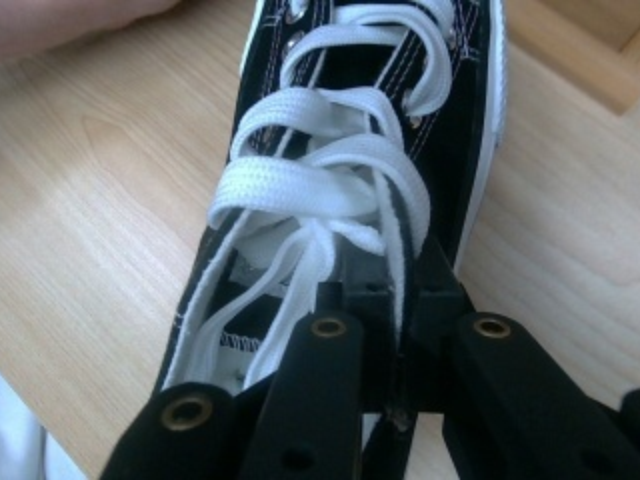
From the point at [553, 337], how far is the black sneaker at [359, 151]?
1) 16 cm
2) 28 cm
1
Quick one: depth of the black sneaker at [359, 151]?
1) 15 cm
2) 10 cm
2
depth of the point at [247, 297]
1) 12 cm
2) 22 cm
1
How far do you reckon the point at [147, 205] is from the point at [109, 213]?
1) 2 cm
2) 1 cm
3) 8 cm
4) 4 cm
1
Compute the depth of the point at [147, 205] in camera coordinates.
1) 77 cm
2) 43 cm
3) 24 cm
3
how much further back is the point at [33, 113] compared to the point at [553, 337]
1) 3 cm
2) 6 cm
2
